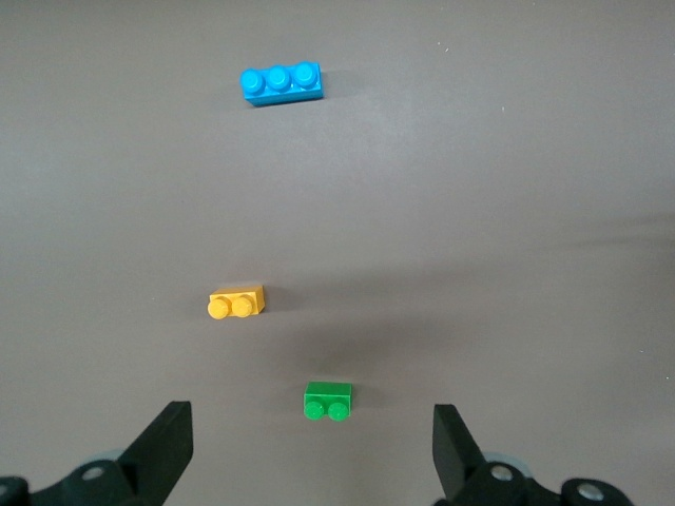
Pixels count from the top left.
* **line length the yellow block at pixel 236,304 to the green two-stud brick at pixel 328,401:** 0.178 metres
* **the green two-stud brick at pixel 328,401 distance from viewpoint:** 0.547 metres
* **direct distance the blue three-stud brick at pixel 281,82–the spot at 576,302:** 0.477 metres
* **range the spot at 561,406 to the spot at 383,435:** 0.257 metres
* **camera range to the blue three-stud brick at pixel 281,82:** 0.476 metres
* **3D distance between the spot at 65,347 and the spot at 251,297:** 0.308 metres
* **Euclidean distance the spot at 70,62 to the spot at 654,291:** 0.832 metres
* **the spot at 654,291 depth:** 0.542 metres
